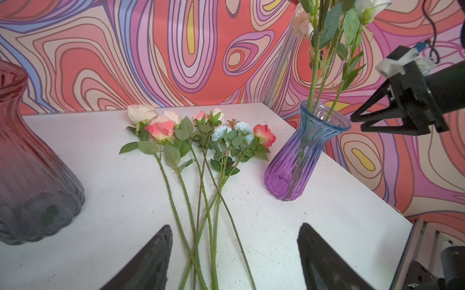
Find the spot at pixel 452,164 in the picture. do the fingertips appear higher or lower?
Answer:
Lower.
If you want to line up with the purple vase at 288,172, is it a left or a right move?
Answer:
Right.
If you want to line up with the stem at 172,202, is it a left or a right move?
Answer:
Left.
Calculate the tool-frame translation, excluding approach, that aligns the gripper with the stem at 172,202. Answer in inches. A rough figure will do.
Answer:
5 in left, 7 in down.
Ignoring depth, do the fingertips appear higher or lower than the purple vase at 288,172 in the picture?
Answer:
Lower.
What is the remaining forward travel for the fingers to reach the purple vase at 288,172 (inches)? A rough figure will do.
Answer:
10 in.
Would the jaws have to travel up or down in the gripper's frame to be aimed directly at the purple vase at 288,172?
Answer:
Down.
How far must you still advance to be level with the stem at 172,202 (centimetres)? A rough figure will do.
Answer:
19 cm.
